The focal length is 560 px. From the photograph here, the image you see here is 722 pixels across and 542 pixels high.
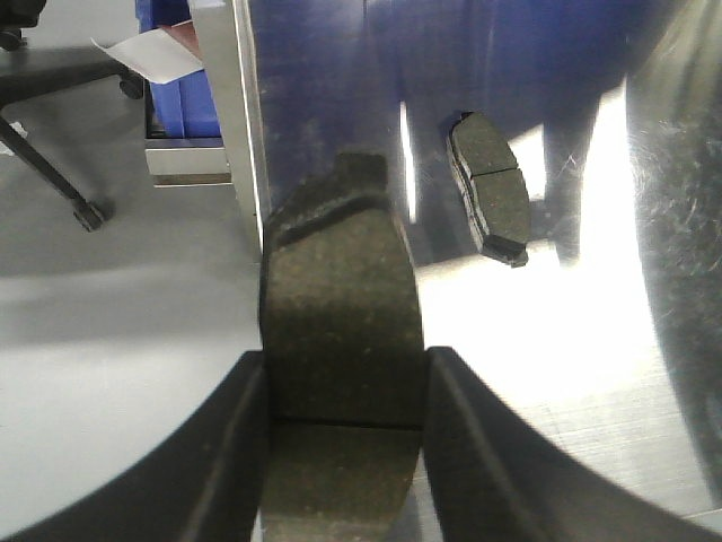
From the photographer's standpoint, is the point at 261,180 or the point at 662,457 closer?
the point at 662,457

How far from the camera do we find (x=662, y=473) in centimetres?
29.4

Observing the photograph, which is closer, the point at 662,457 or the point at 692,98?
the point at 662,457

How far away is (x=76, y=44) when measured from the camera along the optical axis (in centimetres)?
154.0

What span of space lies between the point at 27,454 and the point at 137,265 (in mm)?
414

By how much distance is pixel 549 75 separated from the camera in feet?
1.324

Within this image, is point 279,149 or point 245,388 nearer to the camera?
point 245,388

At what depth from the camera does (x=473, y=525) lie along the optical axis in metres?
0.080

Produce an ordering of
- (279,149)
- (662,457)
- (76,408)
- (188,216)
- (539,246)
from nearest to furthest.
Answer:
(662,457) → (539,246) → (279,149) → (76,408) → (188,216)

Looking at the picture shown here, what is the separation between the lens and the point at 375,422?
118 mm

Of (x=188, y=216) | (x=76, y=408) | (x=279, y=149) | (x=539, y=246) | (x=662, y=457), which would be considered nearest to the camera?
(x=662, y=457)

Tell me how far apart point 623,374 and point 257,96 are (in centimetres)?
29.0

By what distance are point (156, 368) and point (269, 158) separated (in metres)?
0.890

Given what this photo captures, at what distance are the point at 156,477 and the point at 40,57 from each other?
5.689ft

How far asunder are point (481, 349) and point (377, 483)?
0.686ft

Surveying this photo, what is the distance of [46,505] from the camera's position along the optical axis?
1.016 m

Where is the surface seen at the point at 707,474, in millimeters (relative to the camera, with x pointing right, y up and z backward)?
(190, -118, -294)

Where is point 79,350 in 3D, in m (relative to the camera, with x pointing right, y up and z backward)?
(-0.541, -0.206, -1.150)

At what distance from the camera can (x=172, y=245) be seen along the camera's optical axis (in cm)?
126.5

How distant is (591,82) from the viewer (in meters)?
0.402

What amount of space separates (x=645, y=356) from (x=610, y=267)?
55 mm

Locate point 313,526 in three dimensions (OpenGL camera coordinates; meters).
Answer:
(-0.007, -0.060, -0.123)

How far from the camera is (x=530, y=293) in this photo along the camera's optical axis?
0.333 meters
